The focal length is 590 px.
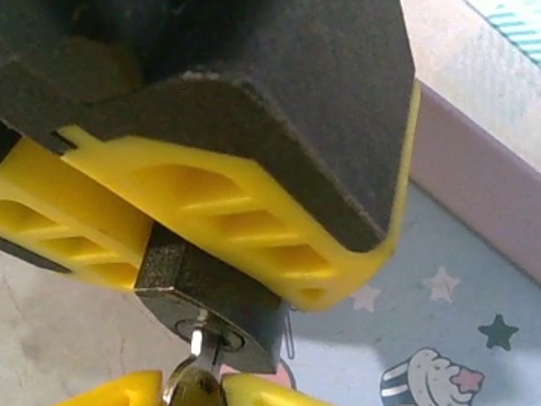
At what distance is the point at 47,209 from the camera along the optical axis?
7.4 cm

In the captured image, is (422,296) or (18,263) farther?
(18,263)

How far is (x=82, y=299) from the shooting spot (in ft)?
0.628

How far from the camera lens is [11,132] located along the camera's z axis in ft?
0.222

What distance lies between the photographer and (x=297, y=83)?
0.054 metres

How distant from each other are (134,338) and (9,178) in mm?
133

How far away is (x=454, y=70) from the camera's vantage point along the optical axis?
45.3 centimetres

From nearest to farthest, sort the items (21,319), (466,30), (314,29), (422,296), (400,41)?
(314,29) < (400,41) < (422,296) < (21,319) < (466,30)

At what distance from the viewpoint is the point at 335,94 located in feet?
0.201

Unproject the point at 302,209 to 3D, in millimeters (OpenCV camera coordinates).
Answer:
(3, 1, 67)

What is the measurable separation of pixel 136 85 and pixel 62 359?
5.87 inches

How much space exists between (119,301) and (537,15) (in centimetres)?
50.7

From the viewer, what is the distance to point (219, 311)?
8.8 cm

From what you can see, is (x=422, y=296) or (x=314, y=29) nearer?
(x=314, y=29)

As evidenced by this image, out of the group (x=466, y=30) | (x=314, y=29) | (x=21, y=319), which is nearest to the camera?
(x=314, y=29)

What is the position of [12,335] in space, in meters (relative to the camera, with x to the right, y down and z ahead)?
(-0.078, 0.041, 0.172)

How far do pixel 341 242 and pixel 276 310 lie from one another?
0.027 metres

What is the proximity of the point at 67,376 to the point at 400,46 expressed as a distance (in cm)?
14.2

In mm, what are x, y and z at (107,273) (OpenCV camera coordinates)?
(-28, 12, 100)

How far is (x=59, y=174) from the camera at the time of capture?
2.91 inches

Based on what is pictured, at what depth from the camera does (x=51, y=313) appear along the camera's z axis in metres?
0.183
